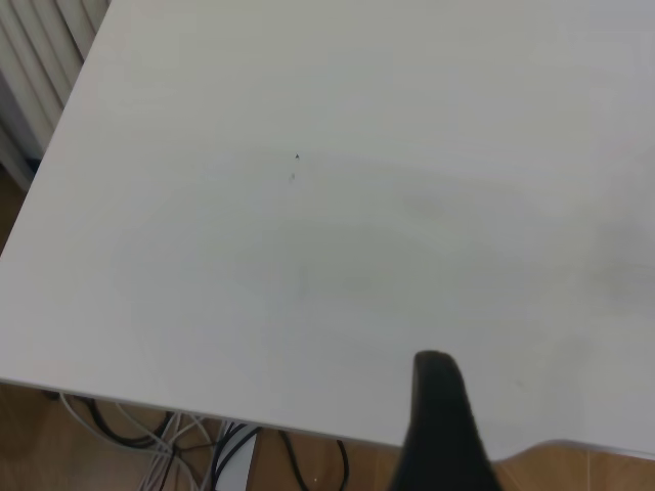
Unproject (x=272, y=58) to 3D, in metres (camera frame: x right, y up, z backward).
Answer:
(-0.061, 0.192, -0.620)

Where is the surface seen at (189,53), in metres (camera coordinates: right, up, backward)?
(-0.142, 0.196, -0.621)

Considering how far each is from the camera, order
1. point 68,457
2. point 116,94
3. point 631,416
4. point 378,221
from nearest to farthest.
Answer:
point 631,416, point 378,221, point 116,94, point 68,457

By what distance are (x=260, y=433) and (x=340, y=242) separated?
1178mm

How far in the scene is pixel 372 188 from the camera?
55.9cm

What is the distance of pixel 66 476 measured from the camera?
1601 mm

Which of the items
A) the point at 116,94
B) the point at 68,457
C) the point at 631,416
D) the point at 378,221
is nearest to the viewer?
the point at 631,416

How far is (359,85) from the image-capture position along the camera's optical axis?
1.995ft

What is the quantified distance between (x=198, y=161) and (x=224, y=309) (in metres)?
0.146

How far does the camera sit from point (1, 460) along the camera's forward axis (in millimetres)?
1613

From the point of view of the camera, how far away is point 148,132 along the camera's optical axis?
1.905 feet

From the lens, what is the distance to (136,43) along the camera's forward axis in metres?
0.625

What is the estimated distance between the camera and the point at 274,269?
52.5cm

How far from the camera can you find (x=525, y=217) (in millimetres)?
550

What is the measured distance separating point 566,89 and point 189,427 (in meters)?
1.341

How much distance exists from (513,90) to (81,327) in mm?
444

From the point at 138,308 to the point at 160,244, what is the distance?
0.058 m

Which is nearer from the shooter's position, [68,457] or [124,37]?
[124,37]

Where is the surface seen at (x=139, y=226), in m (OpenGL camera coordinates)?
(-0.167, 0.023, -0.540)

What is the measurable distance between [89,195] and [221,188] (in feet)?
0.374

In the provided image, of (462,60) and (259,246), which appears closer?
(259,246)

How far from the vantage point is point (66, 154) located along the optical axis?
0.569m

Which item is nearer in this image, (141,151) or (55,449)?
(141,151)
